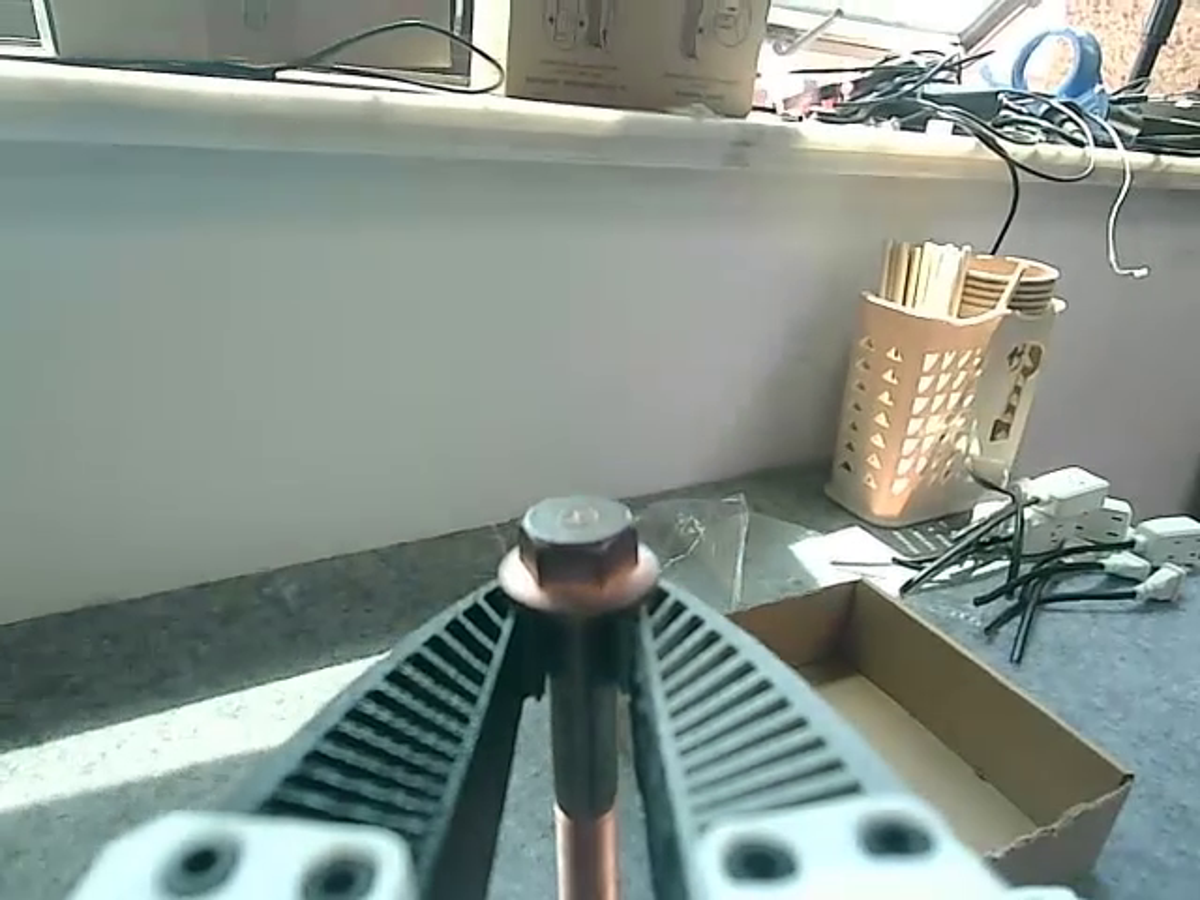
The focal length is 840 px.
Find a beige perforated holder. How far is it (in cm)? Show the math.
Position in the image: (914, 364)
Edge pixels: (898, 525), (927, 315)
Apparent size = √((927 − 898)² + (525 − 315)²) = 212 px
Real size ≈ 15.9 cm
Depth = focal length × real size ÷ apparent size = 840 × 15.9 ÷ 212 = 63.0 cm
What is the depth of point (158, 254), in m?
0.42
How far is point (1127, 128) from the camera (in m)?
0.77
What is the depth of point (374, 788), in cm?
8.6
